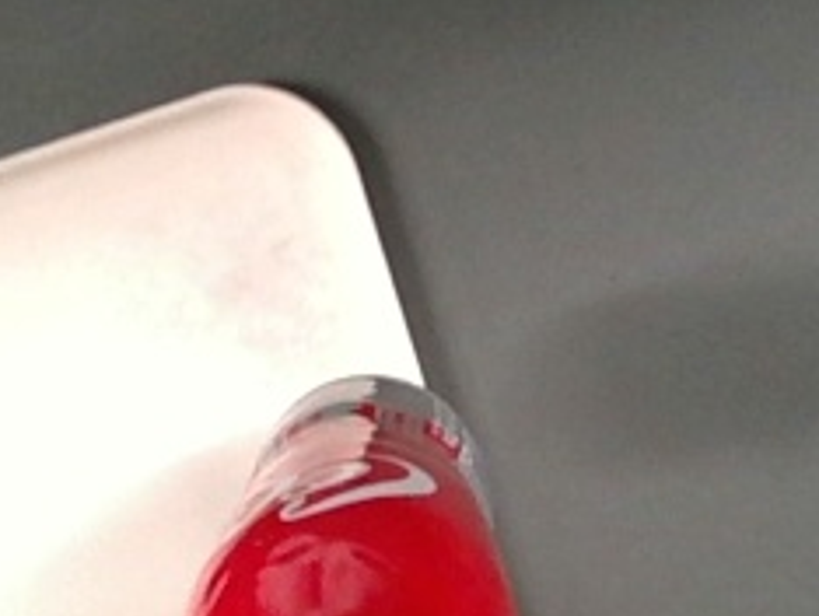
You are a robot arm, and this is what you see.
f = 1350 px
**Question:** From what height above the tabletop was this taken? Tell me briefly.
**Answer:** The camera is 40.8 cm above the tabletop.

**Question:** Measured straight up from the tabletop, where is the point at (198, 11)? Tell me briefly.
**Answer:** Measured up from the tabletop, the point at (198, 11) is at 0.0 cm.

